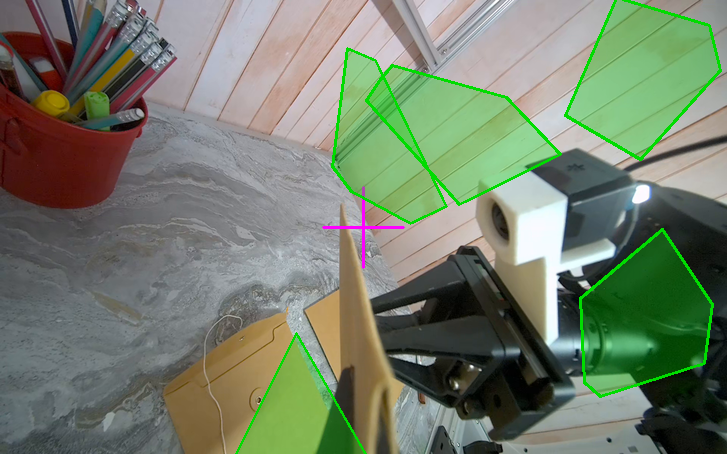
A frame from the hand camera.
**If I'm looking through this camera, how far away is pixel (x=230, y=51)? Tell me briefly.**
Its depth is about 42.9 cm.

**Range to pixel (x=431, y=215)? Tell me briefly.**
76.6 cm.

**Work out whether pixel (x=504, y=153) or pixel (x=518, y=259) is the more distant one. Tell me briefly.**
Pixel (x=504, y=153), by depth.

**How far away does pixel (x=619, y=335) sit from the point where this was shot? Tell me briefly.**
I'd estimate 14.9 cm.

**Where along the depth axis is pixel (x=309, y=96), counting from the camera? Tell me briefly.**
It's about 60.3 cm away.

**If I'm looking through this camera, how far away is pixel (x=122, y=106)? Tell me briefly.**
Depth: 23.6 cm.

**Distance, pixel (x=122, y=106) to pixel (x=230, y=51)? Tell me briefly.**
Looks like 26.1 cm.

